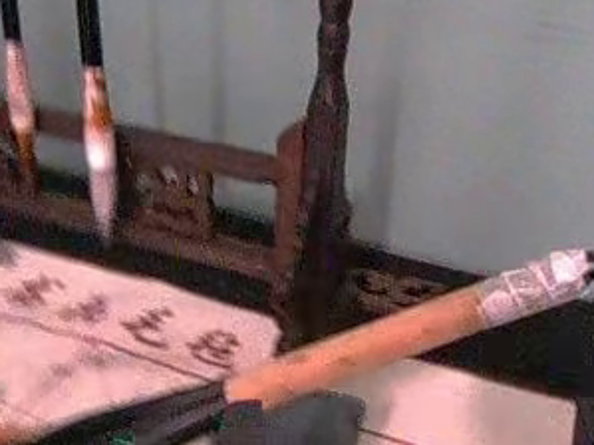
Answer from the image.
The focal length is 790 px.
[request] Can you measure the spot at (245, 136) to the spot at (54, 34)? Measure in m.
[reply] 0.139 m
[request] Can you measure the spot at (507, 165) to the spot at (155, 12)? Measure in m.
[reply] 0.222 m
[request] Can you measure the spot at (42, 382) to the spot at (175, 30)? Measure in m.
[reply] 0.213 m
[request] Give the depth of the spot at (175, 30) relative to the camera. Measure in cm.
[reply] 46.4 cm
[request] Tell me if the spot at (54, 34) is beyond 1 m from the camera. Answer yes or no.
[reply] no
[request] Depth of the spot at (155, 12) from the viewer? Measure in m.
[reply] 0.463 m
